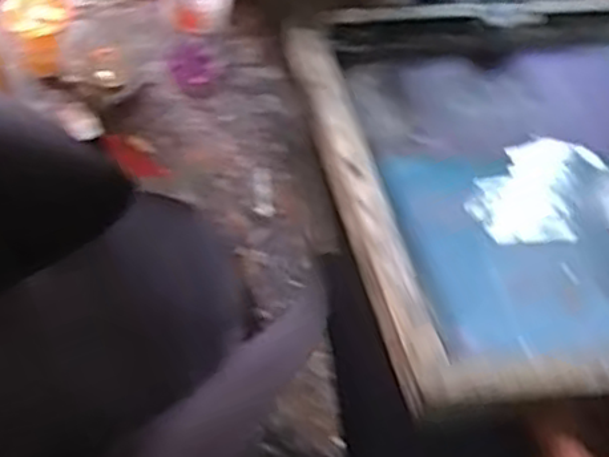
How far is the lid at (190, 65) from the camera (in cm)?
104.3
